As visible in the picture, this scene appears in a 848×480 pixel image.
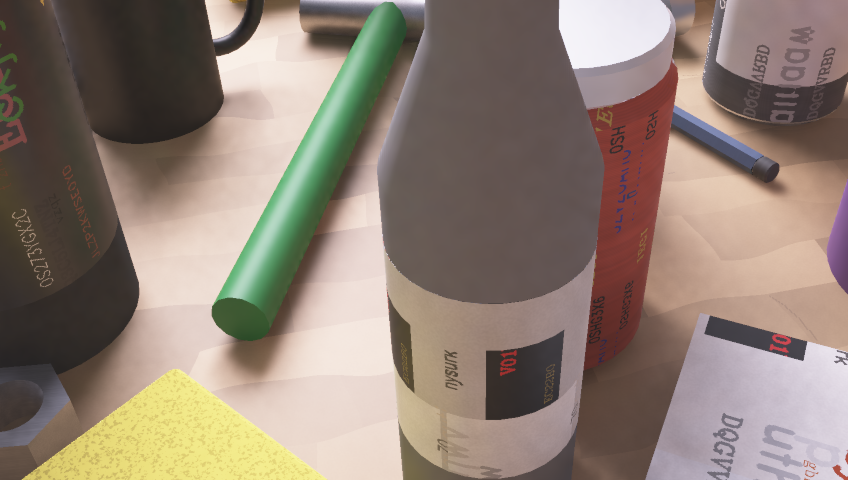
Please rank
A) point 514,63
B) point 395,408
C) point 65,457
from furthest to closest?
point 395,408 → point 65,457 → point 514,63

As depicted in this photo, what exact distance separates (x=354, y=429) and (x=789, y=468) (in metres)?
0.153

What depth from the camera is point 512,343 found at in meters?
0.255

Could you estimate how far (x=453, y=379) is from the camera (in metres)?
0.267

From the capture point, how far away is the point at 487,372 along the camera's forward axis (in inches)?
10.30

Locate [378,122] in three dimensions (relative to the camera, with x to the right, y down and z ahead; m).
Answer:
(-0.025, -0.064, 0.519)

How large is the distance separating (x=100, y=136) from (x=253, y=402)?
218mm

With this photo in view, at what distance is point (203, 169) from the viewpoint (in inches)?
19.33

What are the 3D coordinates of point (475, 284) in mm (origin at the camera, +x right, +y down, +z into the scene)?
(13, 11, 241)

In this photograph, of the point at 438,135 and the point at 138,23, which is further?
the point at 138,23

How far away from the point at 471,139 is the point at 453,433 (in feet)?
0.331

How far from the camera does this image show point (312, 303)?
413 mm

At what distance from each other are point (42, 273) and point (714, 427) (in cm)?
24.8

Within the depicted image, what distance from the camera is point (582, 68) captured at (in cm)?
28.7

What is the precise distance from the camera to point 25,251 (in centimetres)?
34.8

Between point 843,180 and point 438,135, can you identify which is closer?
point 438,135

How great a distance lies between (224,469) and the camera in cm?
30.0

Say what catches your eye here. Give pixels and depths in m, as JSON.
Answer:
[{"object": "pencil", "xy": [725, 145], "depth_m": 0.475}]
